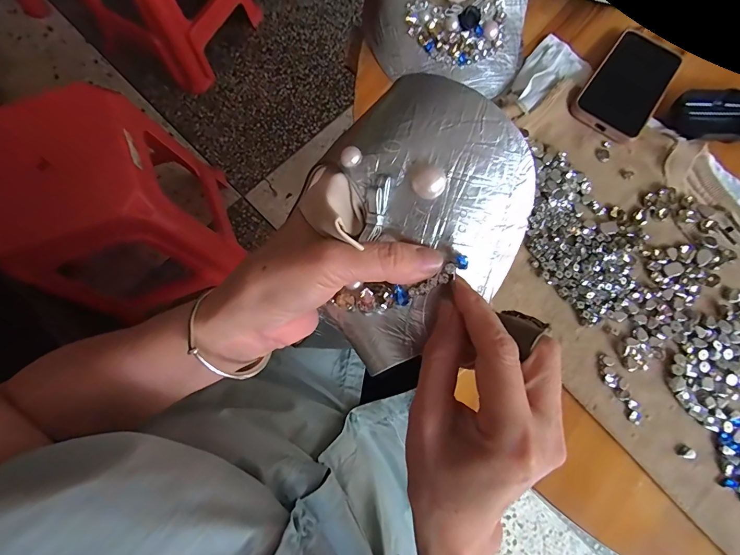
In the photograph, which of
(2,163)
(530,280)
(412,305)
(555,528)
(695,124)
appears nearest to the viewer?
(412,305)

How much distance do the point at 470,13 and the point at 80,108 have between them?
2.249 feet

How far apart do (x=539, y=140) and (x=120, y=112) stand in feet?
2.377

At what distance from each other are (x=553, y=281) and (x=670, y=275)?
0.371ft

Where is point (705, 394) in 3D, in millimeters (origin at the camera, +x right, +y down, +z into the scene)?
(293, 102, 319)

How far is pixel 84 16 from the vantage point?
51.28 inches

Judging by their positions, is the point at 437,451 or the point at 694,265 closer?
the point at 437,451

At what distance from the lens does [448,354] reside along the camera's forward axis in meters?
0.182

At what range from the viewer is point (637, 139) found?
0.375 metres

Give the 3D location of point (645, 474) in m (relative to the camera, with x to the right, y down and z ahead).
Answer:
(0.232, 0.166, 0.308)

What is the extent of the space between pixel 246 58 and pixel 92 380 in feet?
4.339

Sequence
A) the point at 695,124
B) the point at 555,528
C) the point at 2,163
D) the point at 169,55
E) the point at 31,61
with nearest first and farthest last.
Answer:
the point at 695,124 → the point at 2,163 → the point at 555,528 → the point at 169,55 → the point at 31,61

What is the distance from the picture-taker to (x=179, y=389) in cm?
23.2

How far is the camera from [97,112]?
659 mm

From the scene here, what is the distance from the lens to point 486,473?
0.517 ft

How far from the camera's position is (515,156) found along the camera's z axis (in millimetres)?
189

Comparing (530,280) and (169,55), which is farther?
(169,55)

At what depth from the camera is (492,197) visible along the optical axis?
0.194m

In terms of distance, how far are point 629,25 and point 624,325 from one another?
349 millimetres

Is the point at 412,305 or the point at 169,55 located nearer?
the point at 412,305

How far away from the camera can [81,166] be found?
65.2 cm

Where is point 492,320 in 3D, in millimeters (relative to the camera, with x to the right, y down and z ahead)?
(58, 20, 172)

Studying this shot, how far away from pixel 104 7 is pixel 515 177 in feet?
5.425
